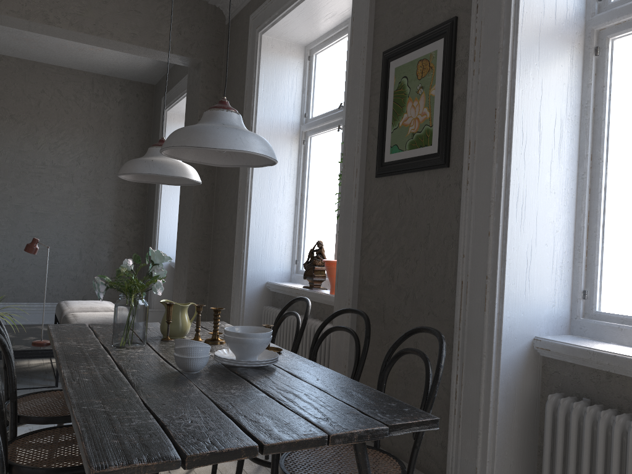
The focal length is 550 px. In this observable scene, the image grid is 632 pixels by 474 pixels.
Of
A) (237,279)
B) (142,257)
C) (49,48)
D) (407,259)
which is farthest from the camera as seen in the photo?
(142,257)

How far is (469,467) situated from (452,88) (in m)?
1.46

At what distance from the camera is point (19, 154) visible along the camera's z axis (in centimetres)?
675

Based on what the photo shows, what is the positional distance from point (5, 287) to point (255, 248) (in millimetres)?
4335

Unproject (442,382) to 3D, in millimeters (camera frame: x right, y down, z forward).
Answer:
(407, 577, 2171)

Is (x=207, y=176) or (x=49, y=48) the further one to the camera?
(x=49, y=48)

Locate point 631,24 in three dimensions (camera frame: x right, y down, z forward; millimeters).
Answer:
(1066, -778, 2000)

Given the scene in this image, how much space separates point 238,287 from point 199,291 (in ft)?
2.75

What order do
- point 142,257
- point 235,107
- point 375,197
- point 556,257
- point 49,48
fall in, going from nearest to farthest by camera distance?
1. point 556,257
2. point 375,197
3. point 235,107
4. point 49,48
5. point 142,257

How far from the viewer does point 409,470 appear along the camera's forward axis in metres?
1.81

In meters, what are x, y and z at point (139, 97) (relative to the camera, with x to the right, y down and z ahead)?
(-2.73, -1.90, 7.46)

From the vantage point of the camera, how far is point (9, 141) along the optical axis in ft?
22.0

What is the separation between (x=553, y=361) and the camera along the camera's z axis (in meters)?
1.98

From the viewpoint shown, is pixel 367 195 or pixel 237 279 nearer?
pixel 367 195

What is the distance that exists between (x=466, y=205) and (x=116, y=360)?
1418 millimetres

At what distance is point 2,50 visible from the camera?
649 centimetres

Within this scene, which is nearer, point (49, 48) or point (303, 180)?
point (303, 180)

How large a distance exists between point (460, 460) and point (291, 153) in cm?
281

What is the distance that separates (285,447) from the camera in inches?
50.1

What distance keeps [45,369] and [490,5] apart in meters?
4.55

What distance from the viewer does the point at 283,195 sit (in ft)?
13.9

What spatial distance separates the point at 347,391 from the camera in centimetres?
175

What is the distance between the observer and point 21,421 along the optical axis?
7.09ft
